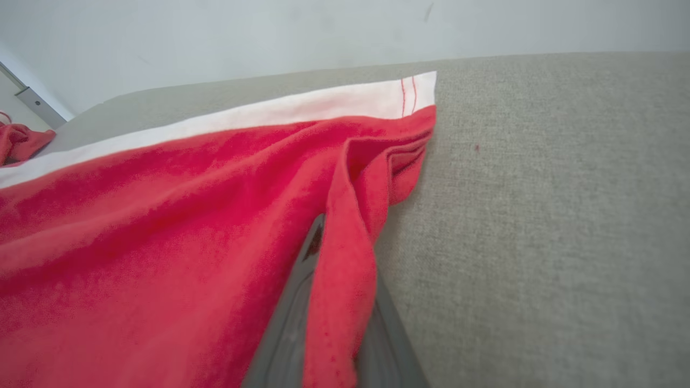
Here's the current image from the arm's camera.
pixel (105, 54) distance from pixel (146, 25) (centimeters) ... 18
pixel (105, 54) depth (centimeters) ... 55
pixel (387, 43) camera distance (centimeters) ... 34
